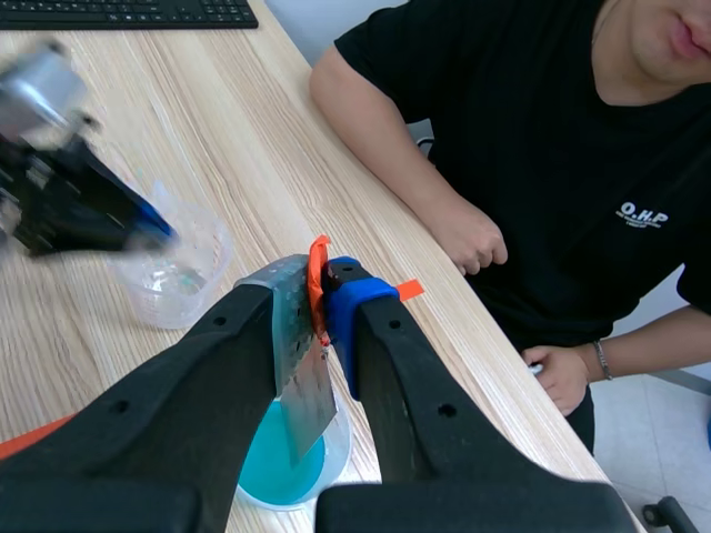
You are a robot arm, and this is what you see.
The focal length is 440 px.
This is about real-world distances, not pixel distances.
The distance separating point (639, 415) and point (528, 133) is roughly 133.0 cm.
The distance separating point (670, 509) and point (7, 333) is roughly 155.7 cm.
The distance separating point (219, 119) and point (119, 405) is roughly 56.6 cm.
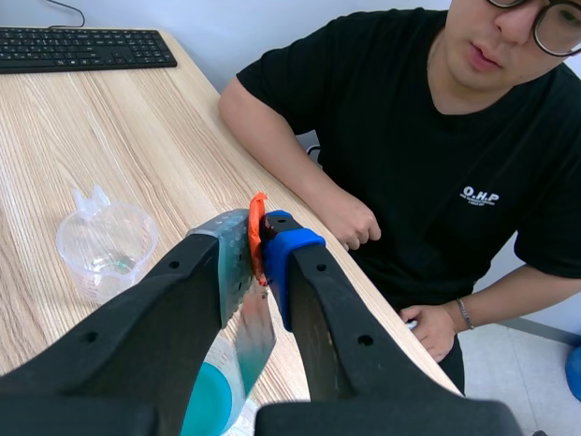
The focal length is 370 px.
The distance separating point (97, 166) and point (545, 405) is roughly 171.1 cm.
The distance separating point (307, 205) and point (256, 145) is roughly 13.4 cm.
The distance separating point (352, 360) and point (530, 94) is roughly 57.3 cm.
